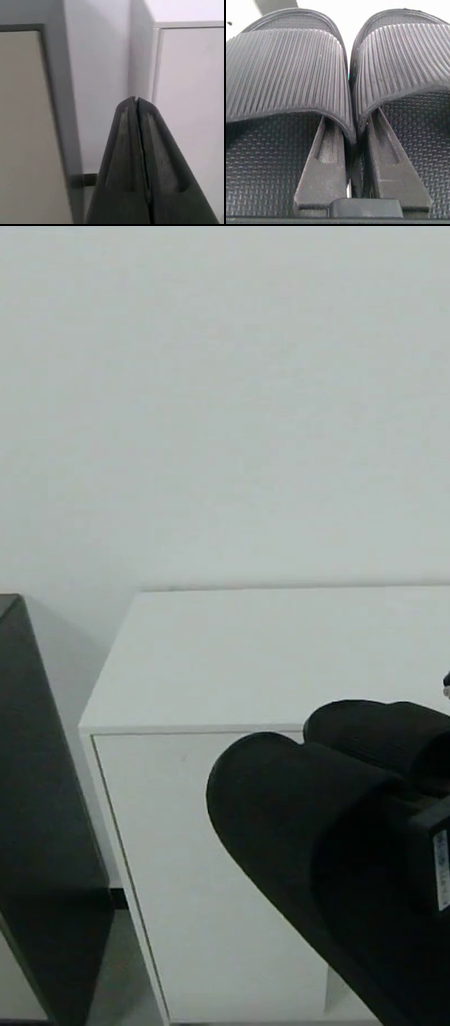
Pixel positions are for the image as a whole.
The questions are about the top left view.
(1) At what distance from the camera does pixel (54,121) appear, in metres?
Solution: 0.526 metres
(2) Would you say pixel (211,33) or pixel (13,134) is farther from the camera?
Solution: Pixel (13,134)
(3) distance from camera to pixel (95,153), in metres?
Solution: 0.971 metres
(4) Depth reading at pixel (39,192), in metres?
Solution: 0.658 metres
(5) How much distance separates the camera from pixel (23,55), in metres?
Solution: 0.436 metres
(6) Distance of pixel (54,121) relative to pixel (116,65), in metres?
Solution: 0.304 metres
